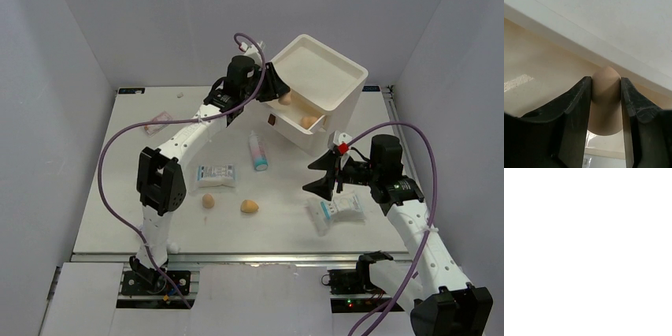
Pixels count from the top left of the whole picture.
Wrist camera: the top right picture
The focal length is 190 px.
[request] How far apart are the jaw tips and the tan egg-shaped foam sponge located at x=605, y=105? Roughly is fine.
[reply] roughly 21 millimetres
